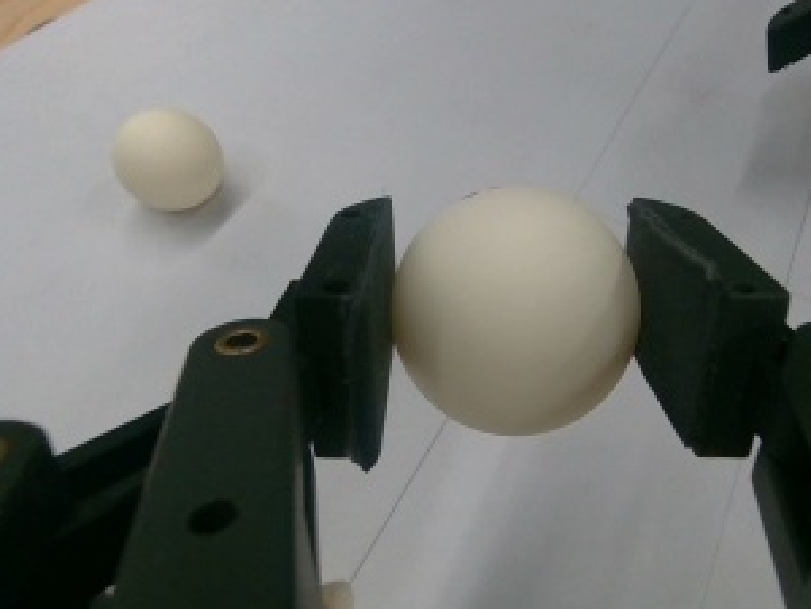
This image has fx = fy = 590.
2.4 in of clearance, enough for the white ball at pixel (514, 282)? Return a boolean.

True

